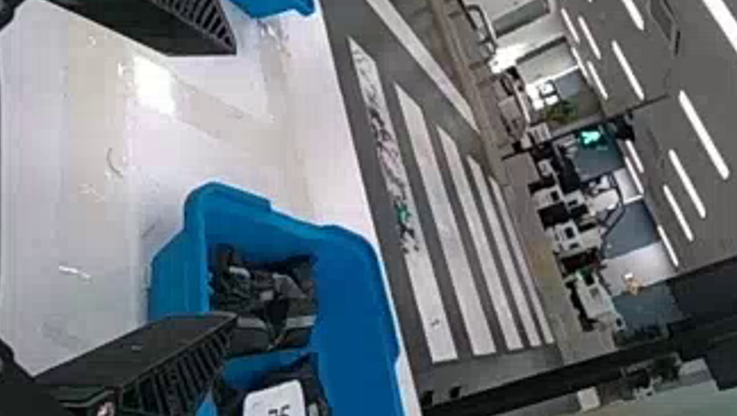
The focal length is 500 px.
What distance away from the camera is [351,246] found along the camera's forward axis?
1.625 ft

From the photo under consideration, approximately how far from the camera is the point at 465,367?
3.016 metres

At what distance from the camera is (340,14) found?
3466mm

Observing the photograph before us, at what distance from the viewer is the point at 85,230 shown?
335mm

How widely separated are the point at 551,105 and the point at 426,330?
6552mm

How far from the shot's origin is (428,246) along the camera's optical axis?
129.11 inches

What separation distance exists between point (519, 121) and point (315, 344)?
812.6 cm

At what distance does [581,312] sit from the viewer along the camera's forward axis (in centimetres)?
857.5

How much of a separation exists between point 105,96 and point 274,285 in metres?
0.195

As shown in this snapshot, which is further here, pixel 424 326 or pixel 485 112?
pixel 485 112

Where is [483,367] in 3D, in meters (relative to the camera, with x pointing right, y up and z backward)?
(0.780, -1.075, -3.332)

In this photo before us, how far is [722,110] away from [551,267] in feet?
10.405

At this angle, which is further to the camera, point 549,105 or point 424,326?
point 549,105

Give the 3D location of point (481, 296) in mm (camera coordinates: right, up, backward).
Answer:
(898, -703, -3896)

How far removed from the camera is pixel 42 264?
30.3cm

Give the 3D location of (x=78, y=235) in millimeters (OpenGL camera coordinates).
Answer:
(-183, -17, -331)

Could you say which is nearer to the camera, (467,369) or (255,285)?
(255,285)

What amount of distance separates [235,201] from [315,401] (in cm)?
17.3

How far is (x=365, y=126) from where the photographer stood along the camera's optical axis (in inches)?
119.72

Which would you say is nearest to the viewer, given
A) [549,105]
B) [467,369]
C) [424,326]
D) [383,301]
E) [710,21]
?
[383,301]

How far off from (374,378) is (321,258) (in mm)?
123

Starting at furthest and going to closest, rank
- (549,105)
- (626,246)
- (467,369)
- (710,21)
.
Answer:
(626,246), (549,105), (710,21), (467,369)

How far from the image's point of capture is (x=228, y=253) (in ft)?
1.247
